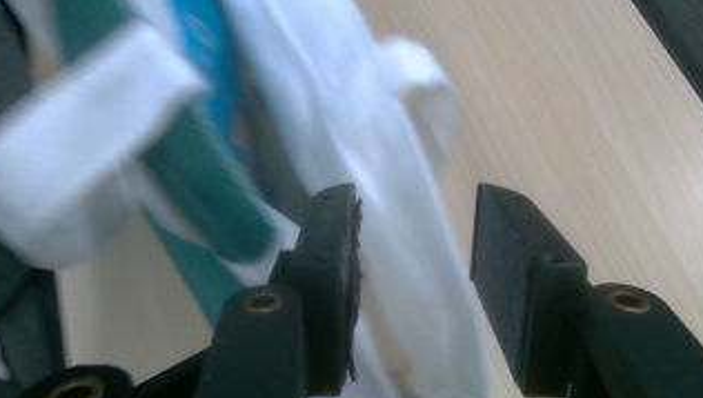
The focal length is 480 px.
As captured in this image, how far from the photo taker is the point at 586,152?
43.3cm

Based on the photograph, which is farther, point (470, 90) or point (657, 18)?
point (657, 18)

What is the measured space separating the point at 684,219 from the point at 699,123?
108 mm

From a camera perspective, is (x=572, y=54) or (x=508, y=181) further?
(x=572, y=54)

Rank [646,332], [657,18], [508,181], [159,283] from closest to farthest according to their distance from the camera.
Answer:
[646,332], [159,283], [508,181], [657,18]

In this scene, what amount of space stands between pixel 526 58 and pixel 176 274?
376mm

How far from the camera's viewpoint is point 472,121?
0.439 meters

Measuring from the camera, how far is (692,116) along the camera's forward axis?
45.5 cm

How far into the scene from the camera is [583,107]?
451 millimetres

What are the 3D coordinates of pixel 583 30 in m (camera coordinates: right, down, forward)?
(0.241, -0.175, 0.487)

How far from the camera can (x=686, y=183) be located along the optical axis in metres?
0.428

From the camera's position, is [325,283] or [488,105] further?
[488,105]

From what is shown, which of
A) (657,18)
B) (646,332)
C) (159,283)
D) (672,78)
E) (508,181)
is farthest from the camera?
(657,18)

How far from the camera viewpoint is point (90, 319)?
36.4 cm

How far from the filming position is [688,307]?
0.386 meters

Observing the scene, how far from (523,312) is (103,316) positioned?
14.40 inches

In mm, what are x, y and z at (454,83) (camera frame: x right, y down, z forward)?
(99, -110, 454)

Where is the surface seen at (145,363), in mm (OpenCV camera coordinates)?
(-148, 119, 355)

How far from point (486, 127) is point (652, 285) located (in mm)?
193

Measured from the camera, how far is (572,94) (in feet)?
1.496

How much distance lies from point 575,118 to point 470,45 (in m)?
0.123

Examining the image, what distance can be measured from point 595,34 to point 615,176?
0.162m

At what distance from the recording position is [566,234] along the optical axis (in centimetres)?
40.3
